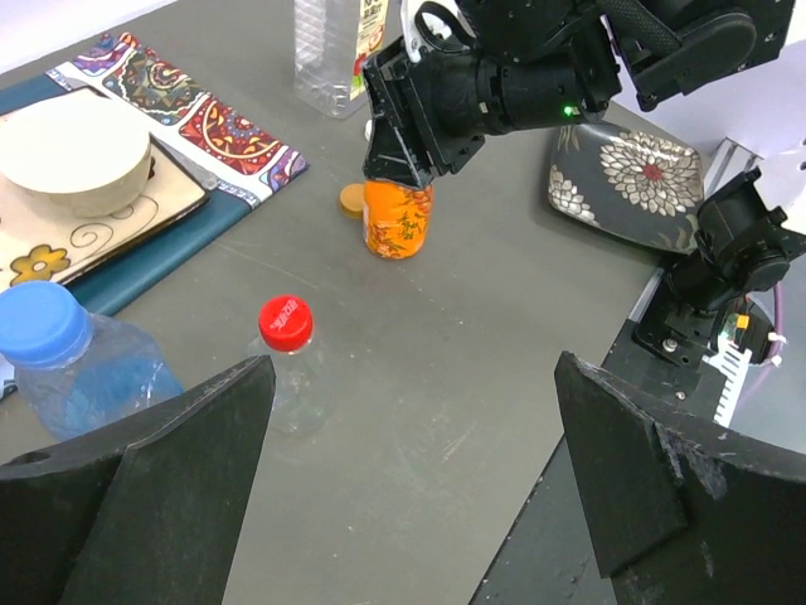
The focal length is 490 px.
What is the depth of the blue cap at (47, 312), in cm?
19.7
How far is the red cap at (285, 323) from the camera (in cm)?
27.5
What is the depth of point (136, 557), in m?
0.08
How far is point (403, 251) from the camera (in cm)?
48.9
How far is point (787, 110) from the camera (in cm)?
64.5
